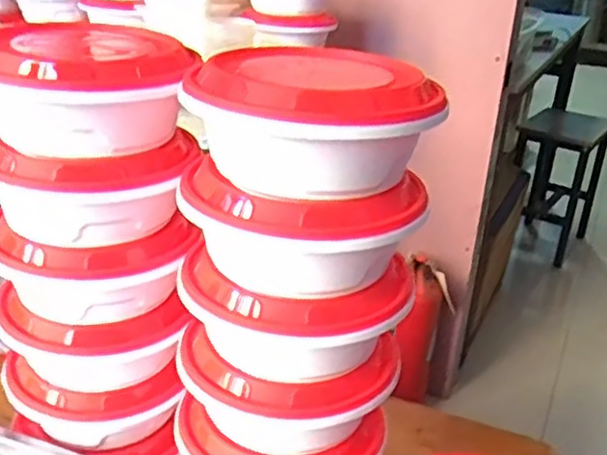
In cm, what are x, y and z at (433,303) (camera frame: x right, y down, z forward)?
(27.5, 16.1, 145.5)

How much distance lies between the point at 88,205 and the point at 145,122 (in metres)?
0.071

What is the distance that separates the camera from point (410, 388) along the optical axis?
5.181ft

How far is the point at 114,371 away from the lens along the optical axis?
56.4 centimetres

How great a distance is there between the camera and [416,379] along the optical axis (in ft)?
5.168

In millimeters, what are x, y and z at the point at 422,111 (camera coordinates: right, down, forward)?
(67, -66, 386)

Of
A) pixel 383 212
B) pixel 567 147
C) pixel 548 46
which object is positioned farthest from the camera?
pixel 567 147

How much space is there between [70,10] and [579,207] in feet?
6.347

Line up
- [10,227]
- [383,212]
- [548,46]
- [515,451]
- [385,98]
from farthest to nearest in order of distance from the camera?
[548,46] → [515,451] → [10,227] → [383,212] → [385,98]

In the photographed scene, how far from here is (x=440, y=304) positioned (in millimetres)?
1454

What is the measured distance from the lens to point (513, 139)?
2.340 metres

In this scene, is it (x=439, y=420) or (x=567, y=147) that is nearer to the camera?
(x=439, y=420)

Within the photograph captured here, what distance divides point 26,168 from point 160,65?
0.114m

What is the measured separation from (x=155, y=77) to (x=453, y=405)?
4.232 feet

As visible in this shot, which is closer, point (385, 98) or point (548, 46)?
point (385, 98)

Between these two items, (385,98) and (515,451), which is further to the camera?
(515,451)

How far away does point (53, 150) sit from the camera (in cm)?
47.6

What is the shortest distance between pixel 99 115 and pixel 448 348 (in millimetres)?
1240

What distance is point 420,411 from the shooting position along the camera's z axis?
85.8cm

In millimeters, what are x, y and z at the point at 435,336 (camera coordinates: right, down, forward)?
(286, 238, 1490)

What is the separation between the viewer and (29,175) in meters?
0.464

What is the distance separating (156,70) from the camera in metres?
0.464

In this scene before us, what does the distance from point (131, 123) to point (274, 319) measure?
0.539ft
